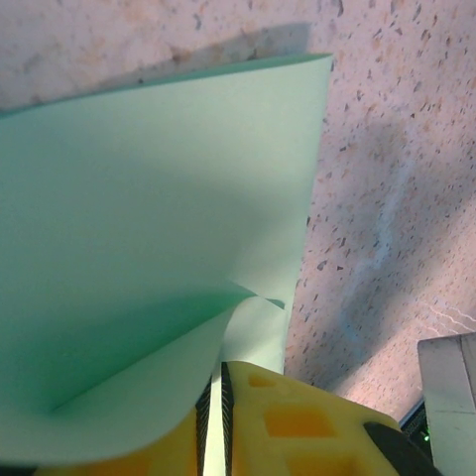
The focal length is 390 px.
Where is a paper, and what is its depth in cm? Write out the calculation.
Position in the image: (76, 233)
Edge pixels: (110, 93), (110, 455)
Span in the image = 455 - 93 = 362 px
Real span: about 5.1 cm
Depth = focal length * real span / span in the image = 390 * 5.1 / 362 = 5.5 cm
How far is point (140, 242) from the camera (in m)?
0.062
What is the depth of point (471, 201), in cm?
18.8
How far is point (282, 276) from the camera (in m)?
0.096
